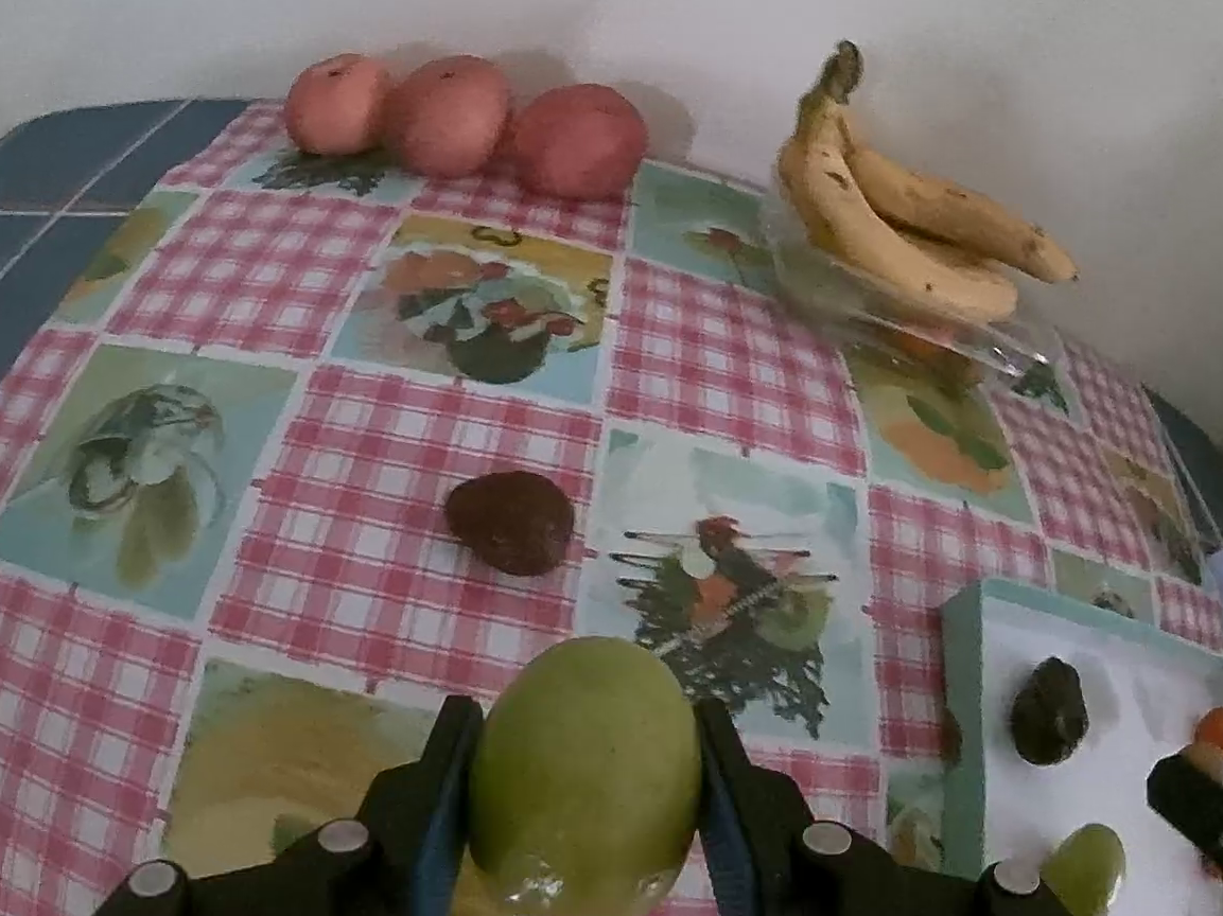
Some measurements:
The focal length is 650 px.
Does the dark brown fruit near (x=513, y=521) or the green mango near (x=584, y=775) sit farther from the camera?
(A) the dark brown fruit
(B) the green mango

(A)

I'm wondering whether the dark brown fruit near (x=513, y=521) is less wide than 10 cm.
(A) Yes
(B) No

(A)

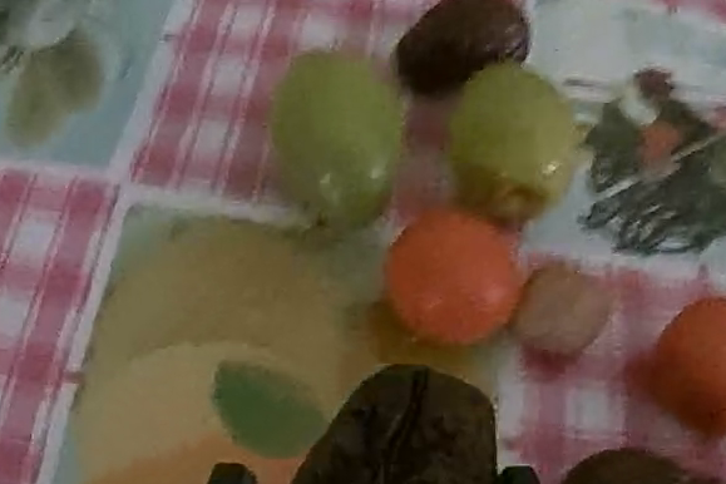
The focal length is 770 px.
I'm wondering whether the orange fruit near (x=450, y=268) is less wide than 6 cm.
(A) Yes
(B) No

(A)

